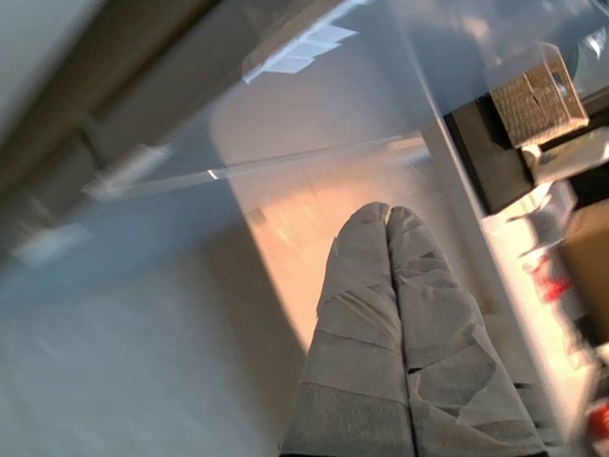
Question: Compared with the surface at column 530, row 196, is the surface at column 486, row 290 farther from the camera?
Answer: No

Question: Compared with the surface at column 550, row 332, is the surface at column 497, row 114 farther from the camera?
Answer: Yes

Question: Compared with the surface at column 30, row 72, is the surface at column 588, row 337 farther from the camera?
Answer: Yes

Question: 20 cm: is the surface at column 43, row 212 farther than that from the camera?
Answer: Yes

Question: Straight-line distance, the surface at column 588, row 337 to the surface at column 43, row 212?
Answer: Roughly 114 cm

